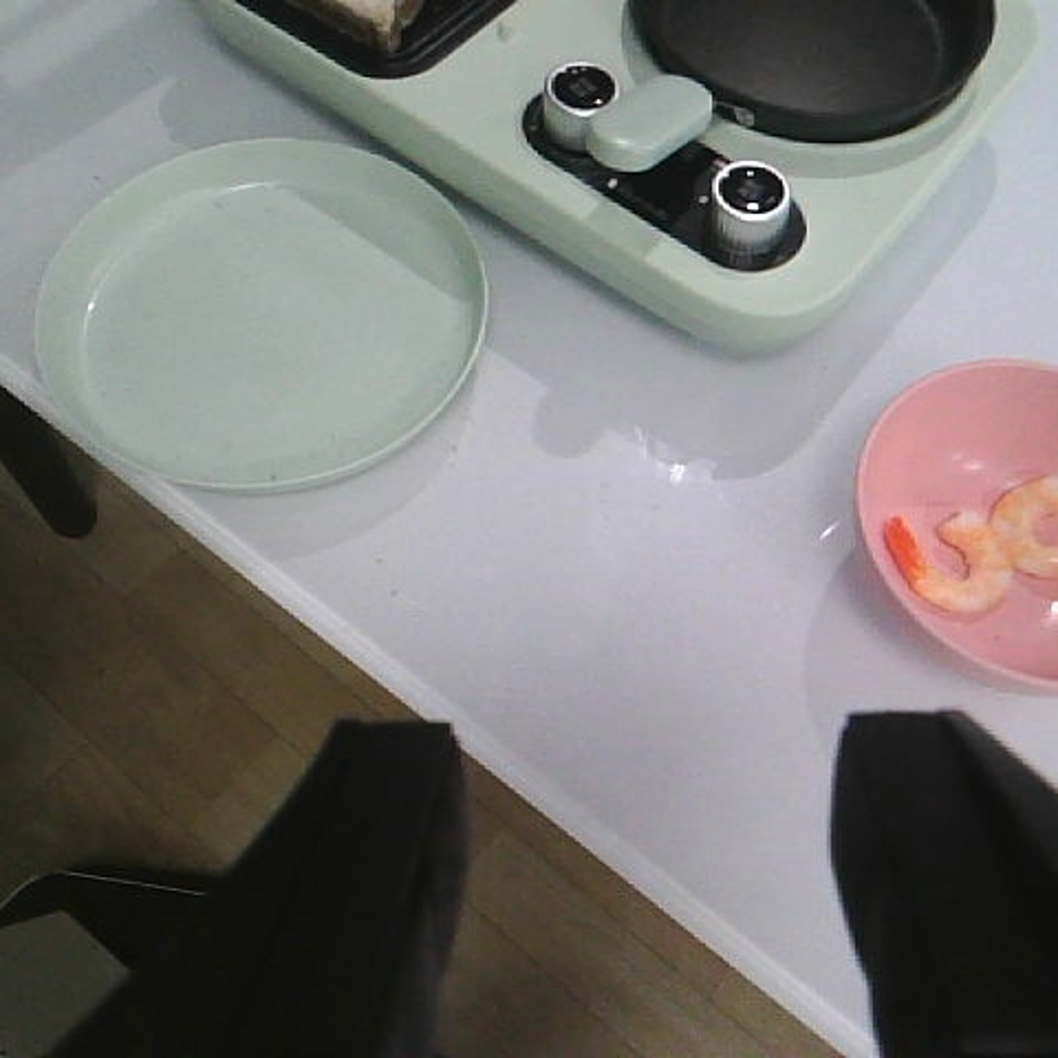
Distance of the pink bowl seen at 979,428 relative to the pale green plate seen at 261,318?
30.6cm

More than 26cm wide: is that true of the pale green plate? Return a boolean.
false

